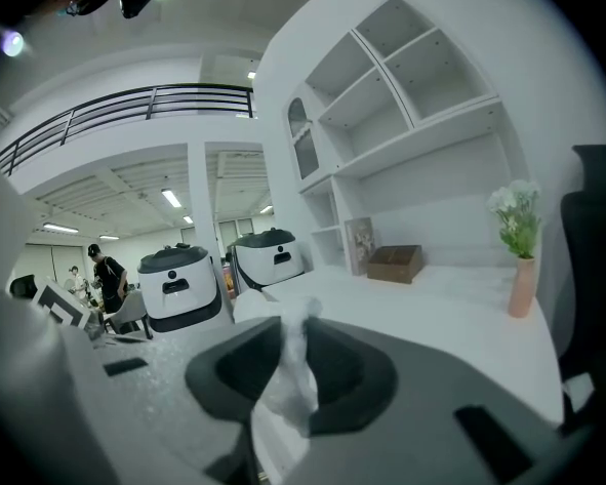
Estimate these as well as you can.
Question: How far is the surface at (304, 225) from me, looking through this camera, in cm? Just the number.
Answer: 140.3

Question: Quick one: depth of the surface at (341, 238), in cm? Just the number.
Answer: 104.8

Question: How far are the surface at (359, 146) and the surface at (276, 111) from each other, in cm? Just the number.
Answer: 124.1

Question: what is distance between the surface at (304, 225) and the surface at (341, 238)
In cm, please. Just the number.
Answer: 45.9

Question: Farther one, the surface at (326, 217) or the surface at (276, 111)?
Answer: surface at (276, 111)

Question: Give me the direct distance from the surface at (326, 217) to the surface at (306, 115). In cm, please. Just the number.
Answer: 64.1

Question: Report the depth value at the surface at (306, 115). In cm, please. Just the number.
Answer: 73.5

